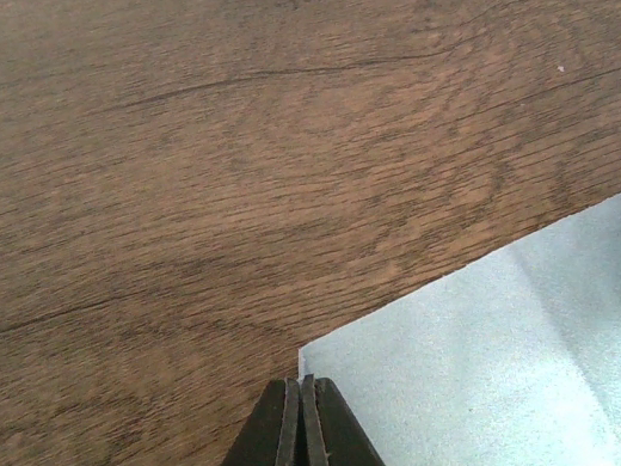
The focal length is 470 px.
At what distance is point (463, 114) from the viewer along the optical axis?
121 mm

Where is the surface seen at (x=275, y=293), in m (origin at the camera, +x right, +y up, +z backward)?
(-0.008, -0.013, -0.104)

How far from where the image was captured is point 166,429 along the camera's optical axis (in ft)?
0.311

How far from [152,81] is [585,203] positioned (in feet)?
0.367

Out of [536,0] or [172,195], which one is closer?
[172,195]

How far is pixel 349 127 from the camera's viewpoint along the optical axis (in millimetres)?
116

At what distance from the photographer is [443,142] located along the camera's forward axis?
0.118 meters

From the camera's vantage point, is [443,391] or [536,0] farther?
[536,0]

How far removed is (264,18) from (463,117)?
0.189 ft

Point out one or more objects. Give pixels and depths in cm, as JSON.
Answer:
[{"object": "wooden table", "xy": [152, 184], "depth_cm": 10.7}, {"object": "light blue cloth", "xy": [509, 388], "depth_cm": 10.4}]

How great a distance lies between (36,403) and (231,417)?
0.040 metres

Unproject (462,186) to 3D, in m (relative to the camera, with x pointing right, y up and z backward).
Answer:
(0.037, 0.011, -0.116)

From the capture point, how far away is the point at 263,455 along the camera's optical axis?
6.3cm

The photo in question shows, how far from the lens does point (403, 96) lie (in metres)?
0.120

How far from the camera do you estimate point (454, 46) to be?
0.412 ft

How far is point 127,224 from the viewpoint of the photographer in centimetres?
10.4

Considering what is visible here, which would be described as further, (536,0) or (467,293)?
(536,0)

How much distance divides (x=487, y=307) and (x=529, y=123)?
5.0 centimetres
